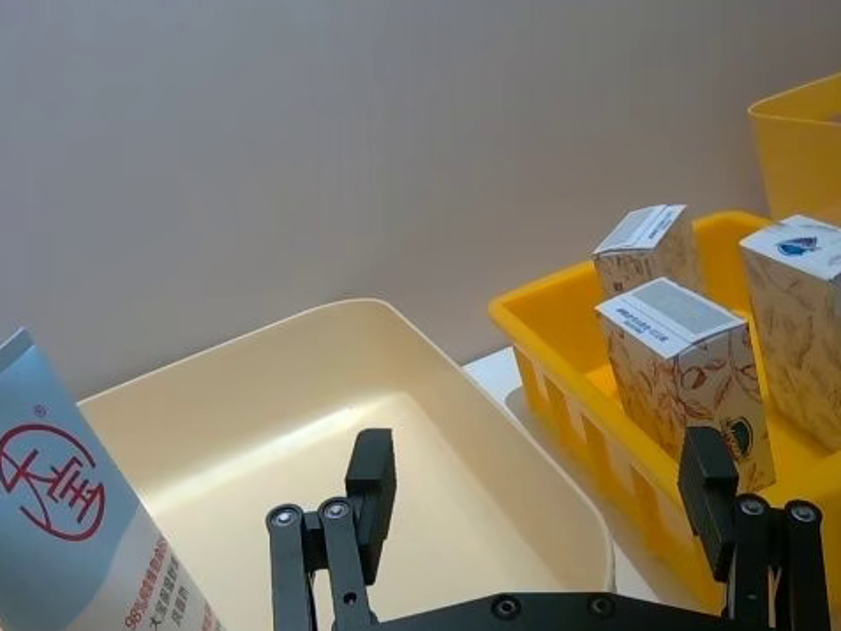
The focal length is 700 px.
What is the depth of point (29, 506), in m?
0.186
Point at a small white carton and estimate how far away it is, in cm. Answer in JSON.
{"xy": [824, 282], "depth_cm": 27.3}
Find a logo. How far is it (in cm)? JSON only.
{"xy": [44, 467], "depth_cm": 20.0}
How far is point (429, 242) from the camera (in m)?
0.479
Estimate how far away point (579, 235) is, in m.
0.521
